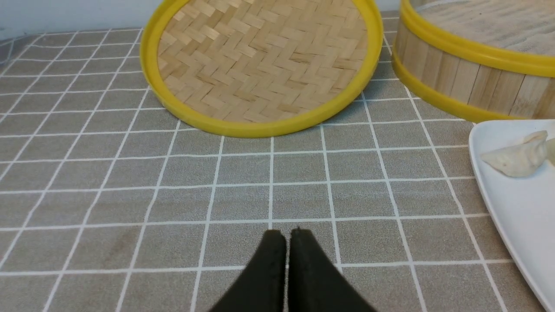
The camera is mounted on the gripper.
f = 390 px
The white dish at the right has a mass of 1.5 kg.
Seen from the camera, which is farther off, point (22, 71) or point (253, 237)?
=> point (22, 71)
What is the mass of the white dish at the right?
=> The mass of the white dish is 1.5 kg.
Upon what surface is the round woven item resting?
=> The round woven item is resting on a tiled surface.
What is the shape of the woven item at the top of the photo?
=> The woven item is round.
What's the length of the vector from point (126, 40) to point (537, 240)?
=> 20.1in
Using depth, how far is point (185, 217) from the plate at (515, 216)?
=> 9.5in
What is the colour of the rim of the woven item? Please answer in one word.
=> Yellow
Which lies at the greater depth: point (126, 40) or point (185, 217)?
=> point (126, 40)
